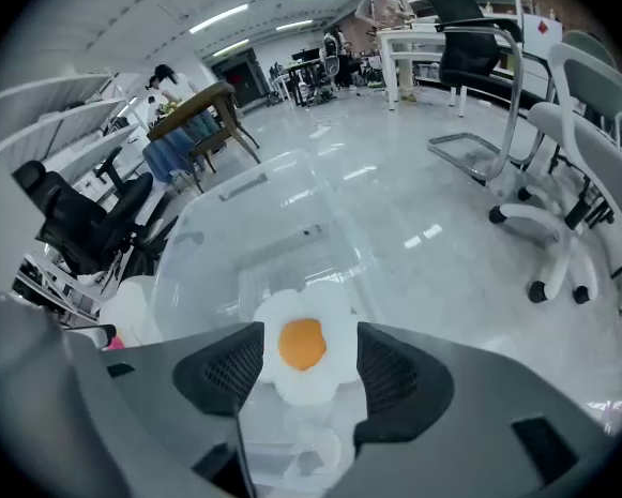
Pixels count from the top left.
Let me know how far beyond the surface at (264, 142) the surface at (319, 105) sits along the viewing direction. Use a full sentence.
The depth gap between the surface at (264, 142) and the farther surface at (319, 105) is 60.4 cm.
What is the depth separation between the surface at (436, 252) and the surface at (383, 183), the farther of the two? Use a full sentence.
Taking the surface at (436, 252) as the reference, the surface at (383, 183) is farther away by 22.4 cm.
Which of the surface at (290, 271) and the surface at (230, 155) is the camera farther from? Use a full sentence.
Of the surface at (290, 271) and the surface at (230, 155), the more distant from the viewpoint is the surface at (230, 155).
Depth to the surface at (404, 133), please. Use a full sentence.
Looking through the camera, the surface at (404, 133) is about 89.1 cm away.
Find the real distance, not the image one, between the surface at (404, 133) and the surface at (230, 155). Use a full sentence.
The estimated distance from the surface at (230, 155) to the surface at (404, 133) is 183.4 cm.
